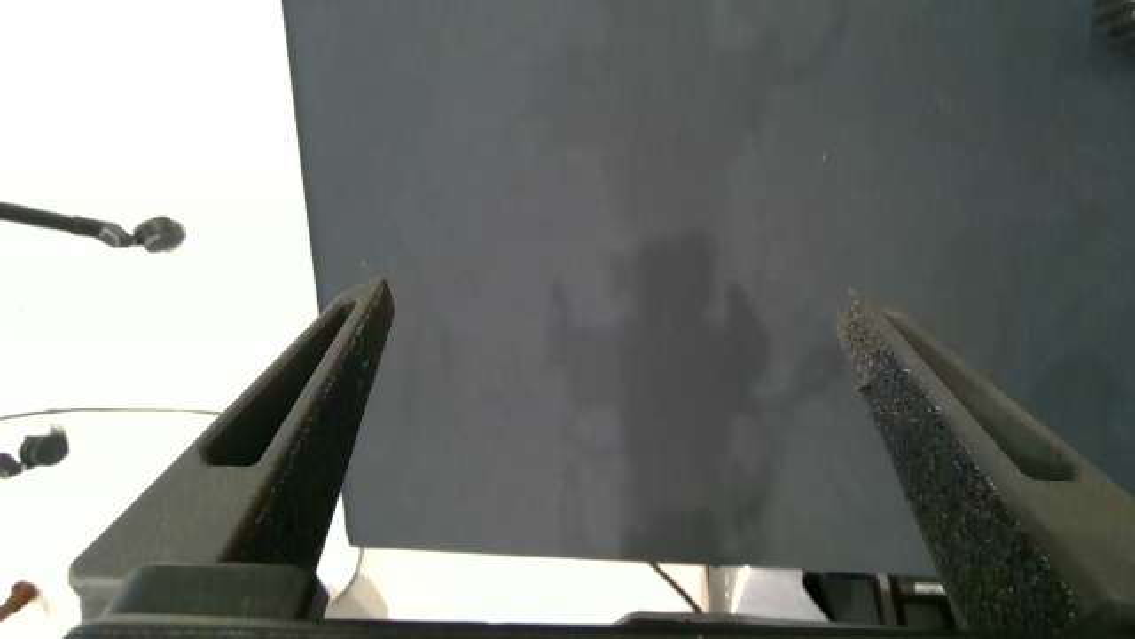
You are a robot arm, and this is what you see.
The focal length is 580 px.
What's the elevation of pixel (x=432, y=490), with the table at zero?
Approx. 0.000 metres
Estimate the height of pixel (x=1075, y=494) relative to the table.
Approx. 0.271 metres
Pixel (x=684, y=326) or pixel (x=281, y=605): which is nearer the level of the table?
Pixel (x=684, y=326)
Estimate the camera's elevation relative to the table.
Approx. 0.353 metres
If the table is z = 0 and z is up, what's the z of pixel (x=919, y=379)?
Approx. 0.251 metres
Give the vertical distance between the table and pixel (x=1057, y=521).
Approx. 0.276 metres
